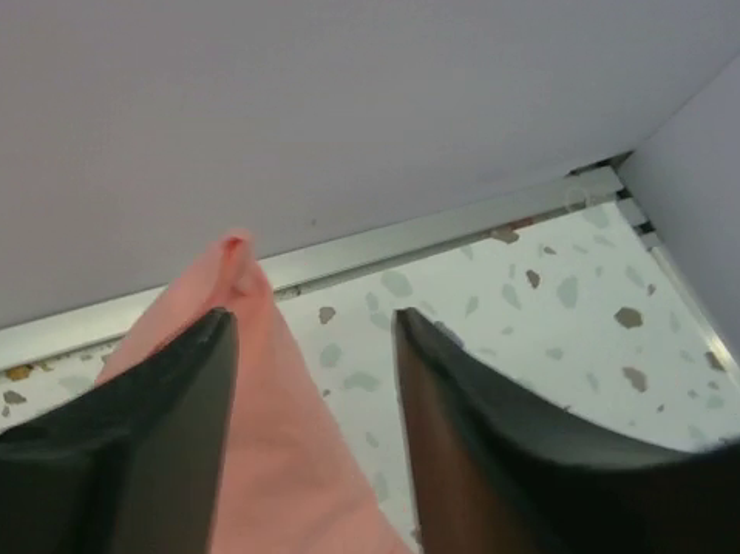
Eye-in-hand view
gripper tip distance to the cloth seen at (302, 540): 0.159 m
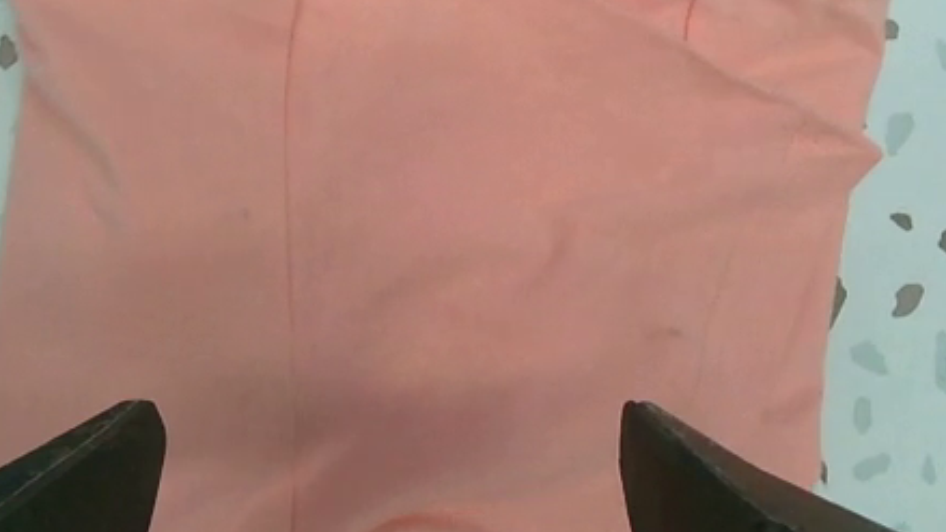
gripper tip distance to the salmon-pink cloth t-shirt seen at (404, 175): 0.102 m
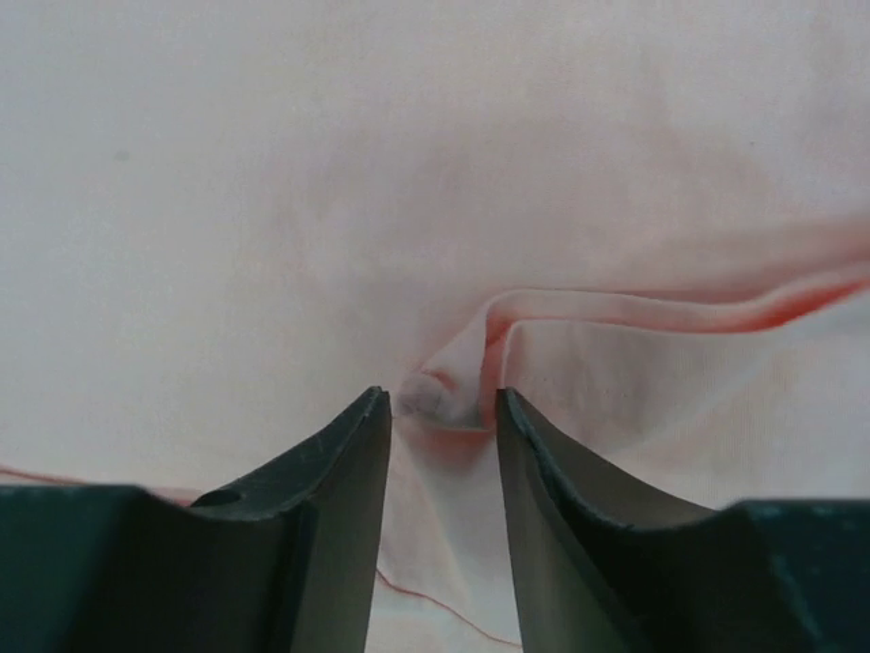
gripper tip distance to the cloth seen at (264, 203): 0.079 m
